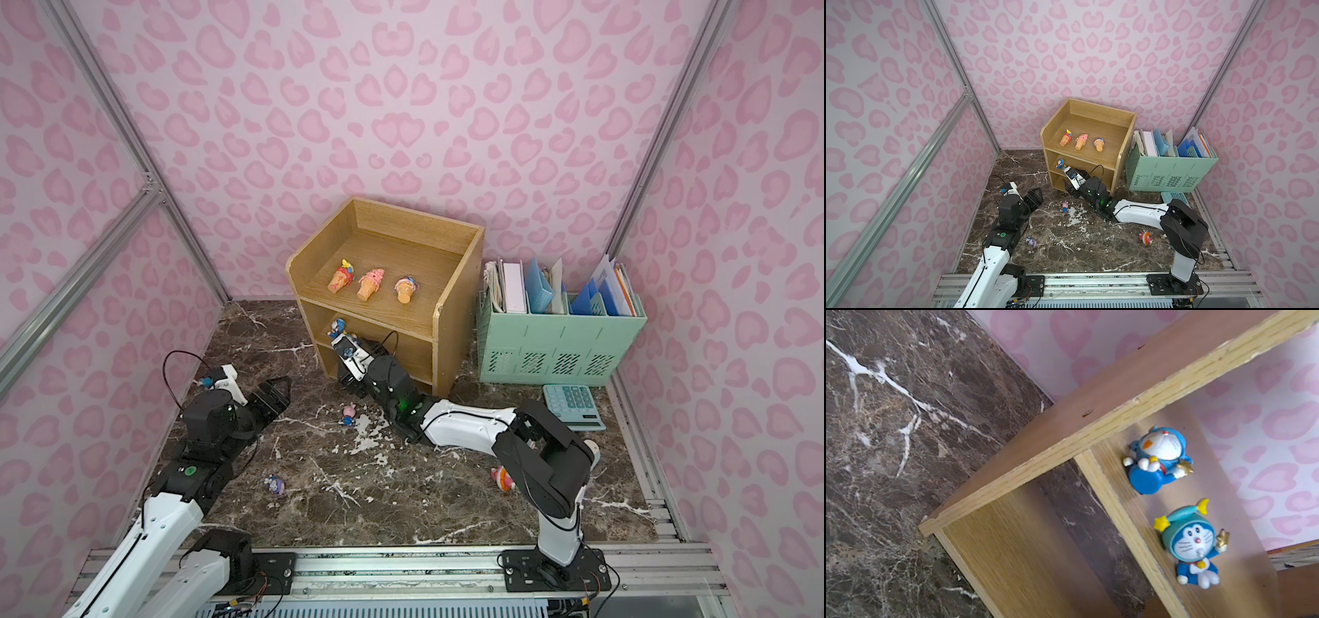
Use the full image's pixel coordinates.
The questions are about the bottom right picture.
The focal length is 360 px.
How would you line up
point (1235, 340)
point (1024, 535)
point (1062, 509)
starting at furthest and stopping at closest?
point (1062, 509) > point (1024, 535) > point (1235, 340)

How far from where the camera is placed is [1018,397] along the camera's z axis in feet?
1.638

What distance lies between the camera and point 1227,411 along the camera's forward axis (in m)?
0.629

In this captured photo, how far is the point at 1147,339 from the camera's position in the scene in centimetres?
54.8

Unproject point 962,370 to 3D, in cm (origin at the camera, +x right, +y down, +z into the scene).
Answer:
(-13.2, -10.2, 42.3)

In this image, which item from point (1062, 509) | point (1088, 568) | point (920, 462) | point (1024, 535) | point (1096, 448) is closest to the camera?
point (1096, 448)

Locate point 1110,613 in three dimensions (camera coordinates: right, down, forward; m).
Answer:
(0.043, 0.171, 0.444)

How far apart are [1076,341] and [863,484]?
0.370m

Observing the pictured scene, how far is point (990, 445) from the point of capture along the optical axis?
413mm

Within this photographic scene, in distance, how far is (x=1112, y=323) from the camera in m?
0.531

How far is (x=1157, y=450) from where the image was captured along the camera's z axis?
0.792ft

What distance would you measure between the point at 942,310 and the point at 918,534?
273mm

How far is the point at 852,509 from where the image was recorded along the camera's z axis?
0.252 metres

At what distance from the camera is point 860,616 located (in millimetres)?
228

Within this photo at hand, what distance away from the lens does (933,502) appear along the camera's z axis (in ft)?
1.039

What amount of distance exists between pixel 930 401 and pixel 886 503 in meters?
0.123

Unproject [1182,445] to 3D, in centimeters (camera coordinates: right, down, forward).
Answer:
(6.7, -1.0, 25.3)

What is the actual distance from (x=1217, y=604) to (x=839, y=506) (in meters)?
0.289

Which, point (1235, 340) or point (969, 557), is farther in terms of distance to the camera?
point (969, 557)

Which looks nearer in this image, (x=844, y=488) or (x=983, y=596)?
(x=844, y=488)

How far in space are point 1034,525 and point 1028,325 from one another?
0.284m

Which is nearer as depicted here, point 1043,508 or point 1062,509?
point 1043,508

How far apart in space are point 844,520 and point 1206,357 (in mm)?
250
